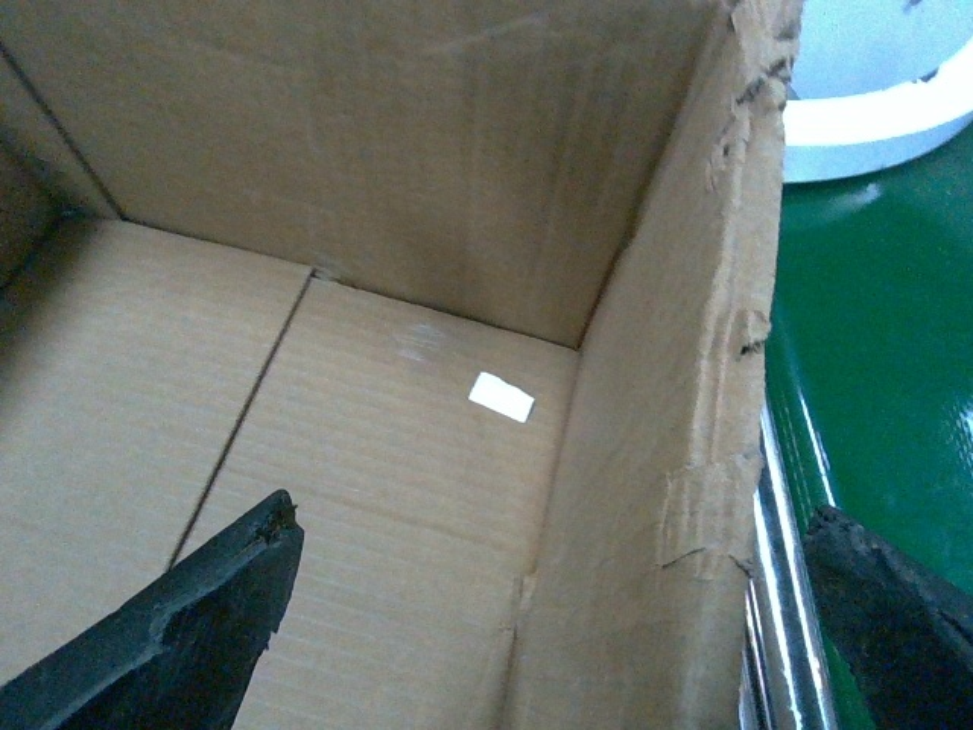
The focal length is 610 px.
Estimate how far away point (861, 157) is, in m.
0.385
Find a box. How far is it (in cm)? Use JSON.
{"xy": [345, 209], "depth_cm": 27.0}
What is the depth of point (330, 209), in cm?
27.4
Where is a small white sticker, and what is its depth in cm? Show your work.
Pixel: (494, 394)
Endpoints: (475, 385), (531, 409)
Apparent size = √((531 − 475)² + (409 − 385)²) = 61 px
Real size ≈ 3.0 cm
Depth = focal length × real size ÷ apparent size = 610 × 3.0 ÷ 61 = 30.0 cm
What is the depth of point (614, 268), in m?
0.252
